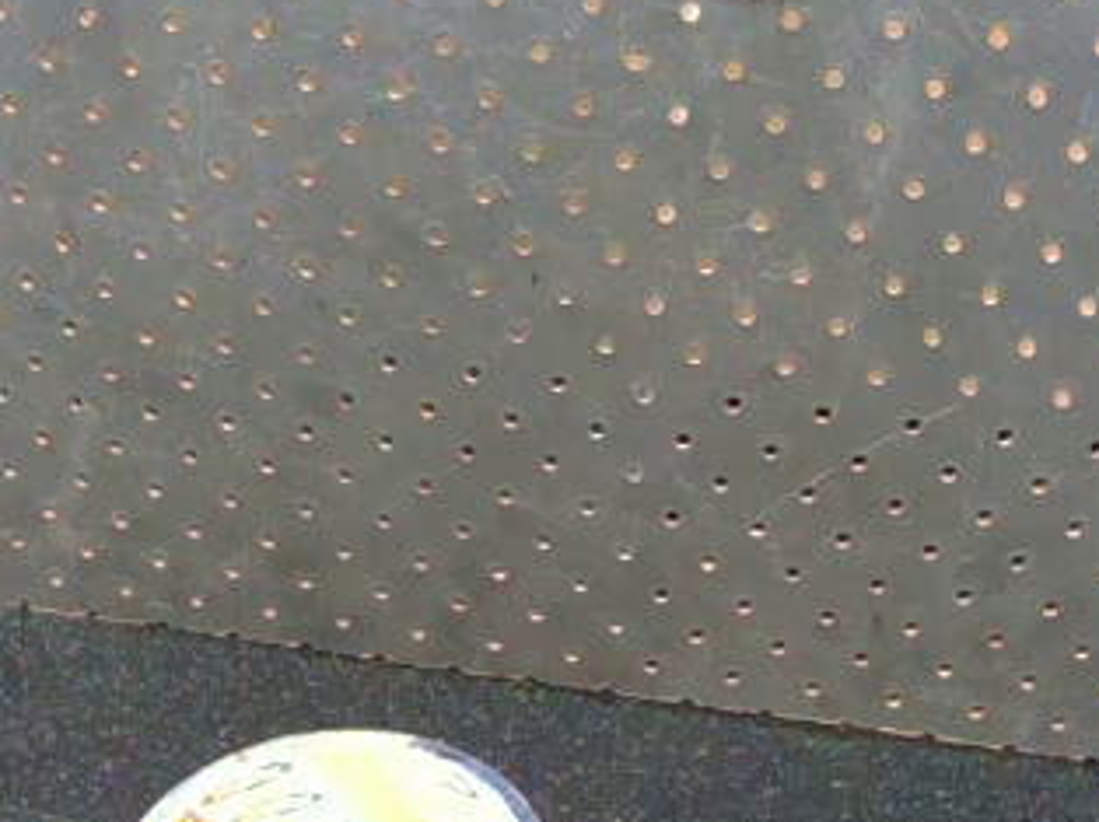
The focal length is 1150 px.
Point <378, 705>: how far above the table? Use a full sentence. Measured up from the table, point <378, 705> is at 0 millimetres.
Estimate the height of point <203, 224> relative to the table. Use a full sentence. Relative to the table, the height of point <203, 224> is 136 millimetres.
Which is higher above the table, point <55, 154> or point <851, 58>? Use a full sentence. The one that's higher is point <851, 58>.
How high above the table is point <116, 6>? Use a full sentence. Measured up from the table, point <116, 6> is at 192 millimetres.
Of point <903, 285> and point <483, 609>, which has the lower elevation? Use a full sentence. Of point <903, 285> and point <483, 609>, point <483, 609> is lower.
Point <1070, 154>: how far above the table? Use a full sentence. Point <1070, 154> is 177 millimetres above the table.
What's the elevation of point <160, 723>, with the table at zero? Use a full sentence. Relative to the table, the height of point <160, 723> is 0 millimetres.
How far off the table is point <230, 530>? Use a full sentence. Point <230, 530> is 38 millimetres above the table.
